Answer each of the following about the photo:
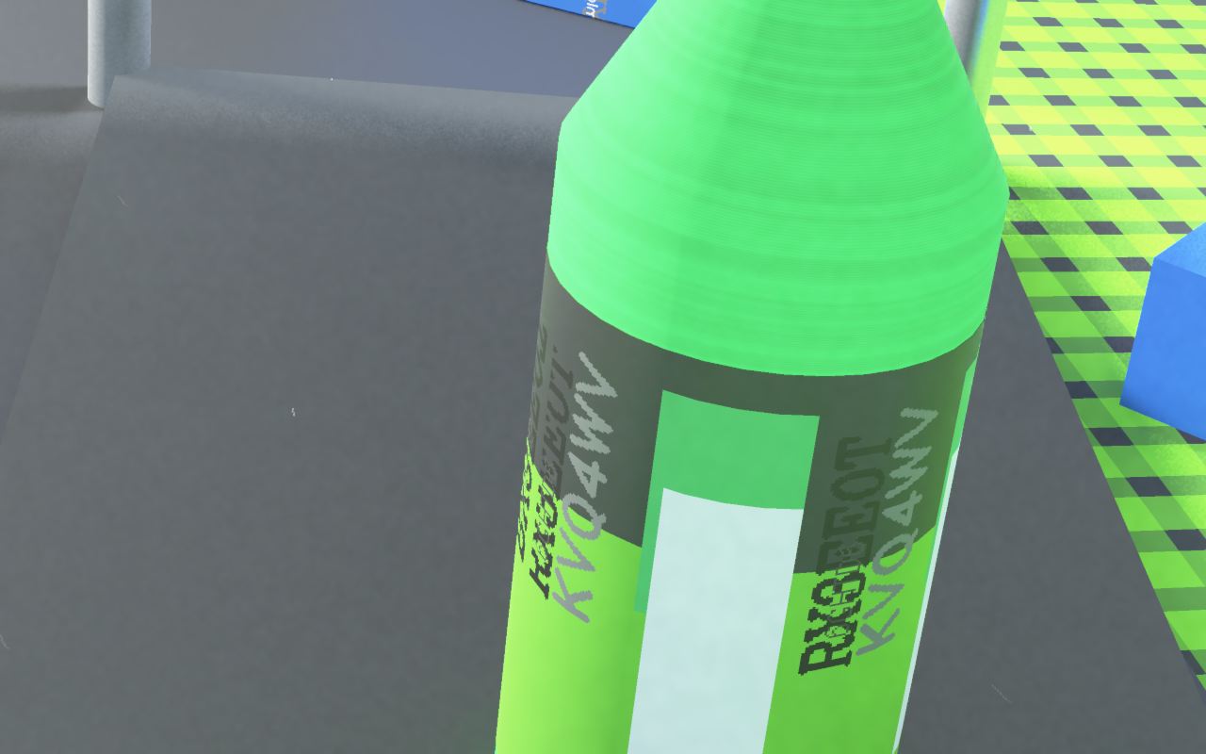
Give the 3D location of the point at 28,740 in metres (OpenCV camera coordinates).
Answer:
(-0.099, 0.063, 0.426)

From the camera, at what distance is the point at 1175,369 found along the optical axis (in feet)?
1.921

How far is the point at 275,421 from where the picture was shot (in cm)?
52.8

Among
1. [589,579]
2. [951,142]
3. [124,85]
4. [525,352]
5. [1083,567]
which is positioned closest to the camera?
[951,142]

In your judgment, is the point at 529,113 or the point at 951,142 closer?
the point at 951,142

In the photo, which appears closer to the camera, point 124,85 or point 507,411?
point 507,411

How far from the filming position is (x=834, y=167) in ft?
1.101

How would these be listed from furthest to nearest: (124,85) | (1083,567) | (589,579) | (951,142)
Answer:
(124,85)
(1083,567)
(589,579)
(951,142)

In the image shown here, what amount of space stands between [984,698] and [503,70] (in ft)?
1.079

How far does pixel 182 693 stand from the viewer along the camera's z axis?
1.451 feet

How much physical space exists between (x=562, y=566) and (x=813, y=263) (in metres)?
0.069

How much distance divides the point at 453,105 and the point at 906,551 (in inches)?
13.48

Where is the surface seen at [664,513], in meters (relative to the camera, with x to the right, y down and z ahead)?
(0.009, 0.020, 0.358)

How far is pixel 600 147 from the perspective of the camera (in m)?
0.349

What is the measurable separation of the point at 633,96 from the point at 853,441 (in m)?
0.058

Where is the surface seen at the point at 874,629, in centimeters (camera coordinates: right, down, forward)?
(4.1, 3.8, 37.4)

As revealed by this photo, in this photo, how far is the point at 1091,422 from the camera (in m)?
0.589

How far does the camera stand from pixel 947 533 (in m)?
0.516

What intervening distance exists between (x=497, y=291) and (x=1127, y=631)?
0.178 m

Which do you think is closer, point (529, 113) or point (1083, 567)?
point (1083, 567)

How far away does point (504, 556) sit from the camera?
0.492 metres

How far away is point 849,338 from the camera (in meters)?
0.342

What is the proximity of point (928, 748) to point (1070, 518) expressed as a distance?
94mm
